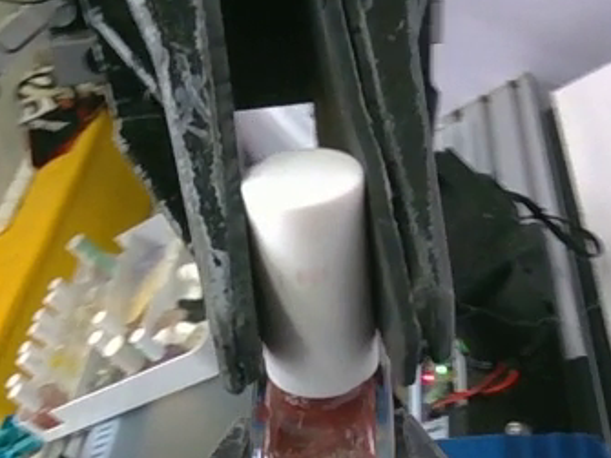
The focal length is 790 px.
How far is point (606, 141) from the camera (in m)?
0.606
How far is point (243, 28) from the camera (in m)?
0.150
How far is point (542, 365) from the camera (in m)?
0.501
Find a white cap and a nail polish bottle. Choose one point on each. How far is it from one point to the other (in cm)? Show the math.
White cap: pixel (303, 188), depth ≈ 9.6 cm
Nail polish bottle: pixel (325, 395), depth ≈ 11.0 cm
Offset in the image plane ≈ 2.6 cm
Depth offset = 11.0 - 9.6 = 1.4 cm
Straight-line distance = √(offset in the image plane² + depth offset²) = √(2.6² + 1.4²) = 3.0 cm
